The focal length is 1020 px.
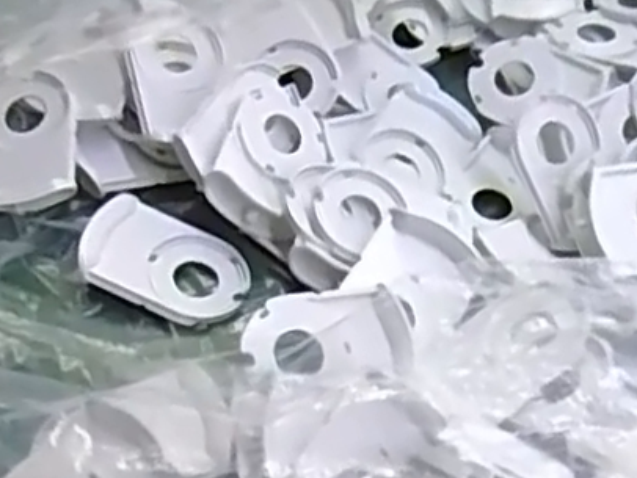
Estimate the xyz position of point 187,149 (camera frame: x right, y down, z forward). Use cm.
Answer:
(-6.8, -4.7, 53.2)

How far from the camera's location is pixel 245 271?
1.740 feet

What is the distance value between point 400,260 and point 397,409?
0.090m

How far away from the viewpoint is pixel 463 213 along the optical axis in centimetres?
54.7

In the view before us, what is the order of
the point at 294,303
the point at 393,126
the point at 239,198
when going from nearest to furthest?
the point at 294,303, the point at 239,198, the point at 393,126

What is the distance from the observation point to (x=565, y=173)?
0.549m

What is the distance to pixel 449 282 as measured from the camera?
0.510 metres

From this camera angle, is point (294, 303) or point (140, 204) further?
point (140, 204)

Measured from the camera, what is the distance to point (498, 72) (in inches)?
24.42

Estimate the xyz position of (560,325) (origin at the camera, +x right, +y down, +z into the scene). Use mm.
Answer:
(112, 40, 474)

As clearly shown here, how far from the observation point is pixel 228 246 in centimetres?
53.7

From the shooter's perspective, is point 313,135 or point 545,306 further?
point 313,135

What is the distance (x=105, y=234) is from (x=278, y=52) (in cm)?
15.6

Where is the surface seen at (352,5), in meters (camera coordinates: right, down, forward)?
(0.020, -0.139, 0.607)

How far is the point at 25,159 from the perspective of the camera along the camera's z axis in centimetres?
54.3

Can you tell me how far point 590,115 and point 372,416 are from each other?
0.232 metres

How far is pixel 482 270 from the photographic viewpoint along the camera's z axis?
51.1 centimetres

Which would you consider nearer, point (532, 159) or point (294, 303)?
point (294, 303)

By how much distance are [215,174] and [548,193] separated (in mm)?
179

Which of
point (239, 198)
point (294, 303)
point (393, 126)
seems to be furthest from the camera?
point (393, 126)

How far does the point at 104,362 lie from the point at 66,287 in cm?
6.8

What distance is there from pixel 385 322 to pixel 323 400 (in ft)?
0.230

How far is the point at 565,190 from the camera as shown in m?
0.539
